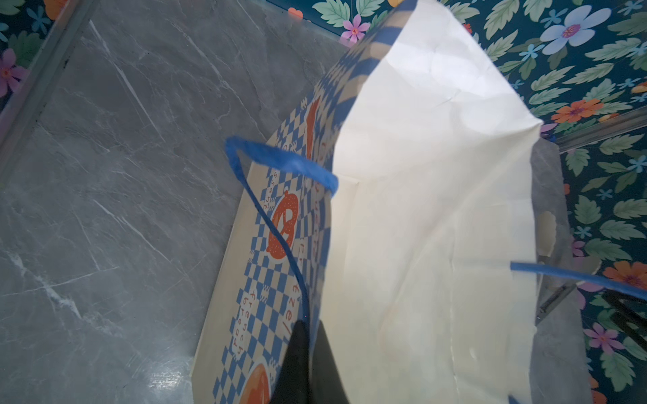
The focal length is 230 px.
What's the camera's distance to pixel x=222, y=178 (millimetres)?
Somewhere near 356 millimetres.
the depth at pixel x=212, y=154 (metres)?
Its depth is about 0.358 metres.
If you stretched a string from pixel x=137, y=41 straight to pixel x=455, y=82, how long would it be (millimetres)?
457 millimetres or so.
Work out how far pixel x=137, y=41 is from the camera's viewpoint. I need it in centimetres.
I'd say 35.7 centimetres.
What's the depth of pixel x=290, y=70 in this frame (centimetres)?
43.2 centimetres or so.
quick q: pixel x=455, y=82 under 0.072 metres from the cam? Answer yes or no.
no
